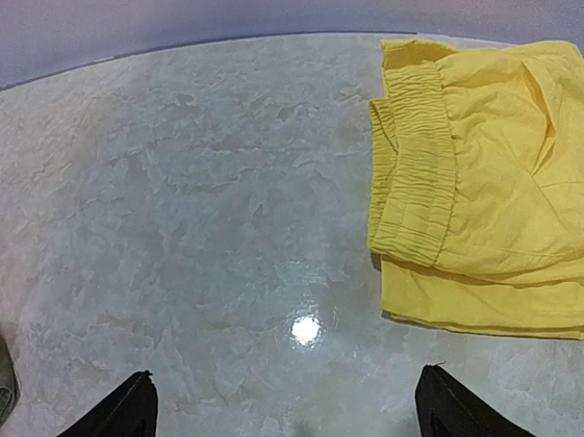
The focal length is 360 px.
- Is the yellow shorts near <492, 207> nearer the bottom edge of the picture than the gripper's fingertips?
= no
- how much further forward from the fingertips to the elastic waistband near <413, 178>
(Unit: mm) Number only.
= 167
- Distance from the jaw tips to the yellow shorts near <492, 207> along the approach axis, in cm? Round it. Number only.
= 14
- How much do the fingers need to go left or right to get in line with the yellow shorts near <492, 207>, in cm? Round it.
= right by 15
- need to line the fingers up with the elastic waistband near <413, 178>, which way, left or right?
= right
